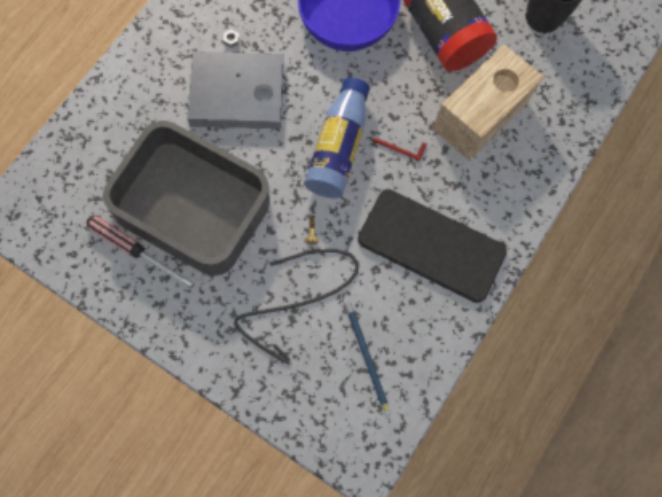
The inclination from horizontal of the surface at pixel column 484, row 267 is 0 deg.
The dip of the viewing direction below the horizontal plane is 73 deg.
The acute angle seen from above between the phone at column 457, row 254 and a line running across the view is 27 deg.
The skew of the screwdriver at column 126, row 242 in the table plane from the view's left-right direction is 32 deg.
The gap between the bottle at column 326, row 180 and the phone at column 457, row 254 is 1.3 in.
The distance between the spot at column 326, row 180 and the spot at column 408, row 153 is 4.2 in.
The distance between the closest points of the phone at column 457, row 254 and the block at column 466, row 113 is 2.8 in.
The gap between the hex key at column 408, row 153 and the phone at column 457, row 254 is 1.7 in.
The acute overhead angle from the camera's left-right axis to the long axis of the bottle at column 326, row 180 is 73 deg.
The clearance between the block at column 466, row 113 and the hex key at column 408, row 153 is 0.7 in.
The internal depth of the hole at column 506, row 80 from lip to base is 0.5 in.
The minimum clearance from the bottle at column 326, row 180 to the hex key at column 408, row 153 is 0.6 in.
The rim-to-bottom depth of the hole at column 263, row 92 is 0.4 in.
